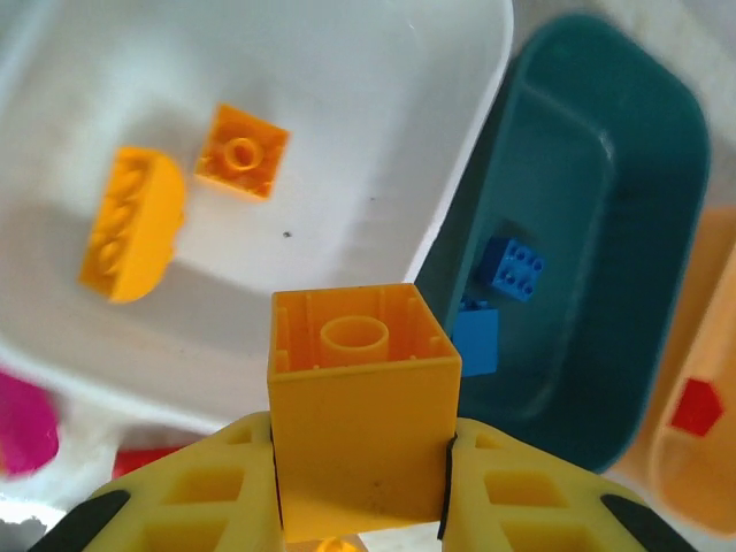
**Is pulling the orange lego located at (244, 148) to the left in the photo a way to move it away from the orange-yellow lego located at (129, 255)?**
No.

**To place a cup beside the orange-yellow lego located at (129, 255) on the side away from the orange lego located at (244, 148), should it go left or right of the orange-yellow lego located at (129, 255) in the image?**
Left.

